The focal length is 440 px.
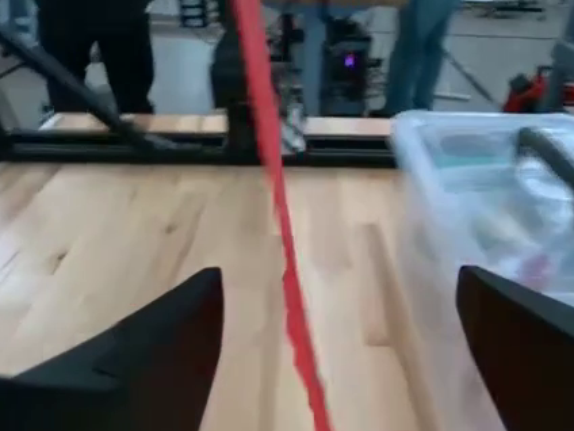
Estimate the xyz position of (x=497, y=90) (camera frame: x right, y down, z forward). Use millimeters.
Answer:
(1623, -965, 3283)

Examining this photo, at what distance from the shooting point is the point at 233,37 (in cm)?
55.9

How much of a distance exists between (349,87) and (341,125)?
2130mm

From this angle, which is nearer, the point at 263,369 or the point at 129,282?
the point at 263,369

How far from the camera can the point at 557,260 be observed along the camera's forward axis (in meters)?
0.237

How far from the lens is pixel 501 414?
3.38 inches

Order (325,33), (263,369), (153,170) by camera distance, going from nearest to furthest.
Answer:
(263,369) < (153,170) < (325,33)

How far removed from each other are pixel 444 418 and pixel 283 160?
0.418m

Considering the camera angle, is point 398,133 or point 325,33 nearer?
point 398,133

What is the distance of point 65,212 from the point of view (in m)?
0.545

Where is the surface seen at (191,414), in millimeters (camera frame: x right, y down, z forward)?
(-18, 38, 84)

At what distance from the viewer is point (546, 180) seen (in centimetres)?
30.6

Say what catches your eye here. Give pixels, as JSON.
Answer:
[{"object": "strip", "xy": [283, 225]}]

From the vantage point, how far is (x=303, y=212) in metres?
0.549

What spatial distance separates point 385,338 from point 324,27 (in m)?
2.069

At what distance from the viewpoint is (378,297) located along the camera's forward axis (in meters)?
0.425

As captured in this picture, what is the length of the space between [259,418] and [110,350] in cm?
28.4

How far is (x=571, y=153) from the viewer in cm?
34.8
